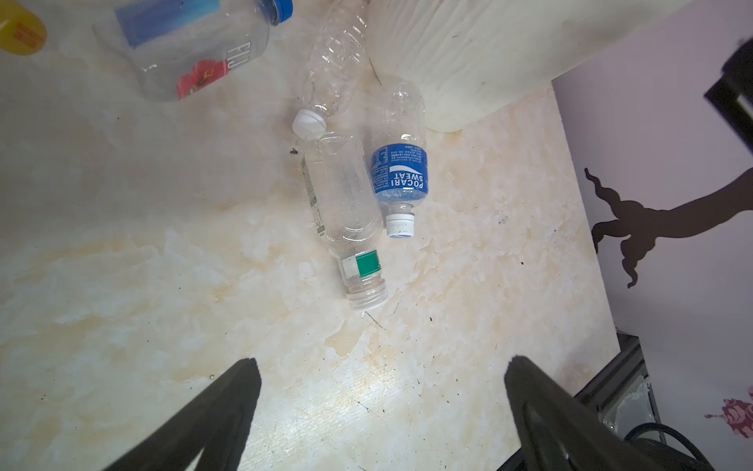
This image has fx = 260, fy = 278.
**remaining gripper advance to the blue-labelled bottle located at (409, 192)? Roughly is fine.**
20 cm.

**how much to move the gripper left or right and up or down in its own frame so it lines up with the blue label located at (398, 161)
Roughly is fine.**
It's 2 cm right and 2 cm up.

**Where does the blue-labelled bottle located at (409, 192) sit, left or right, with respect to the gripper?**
Confirmed: right.

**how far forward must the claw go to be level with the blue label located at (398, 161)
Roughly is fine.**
Roughly 21 cm.

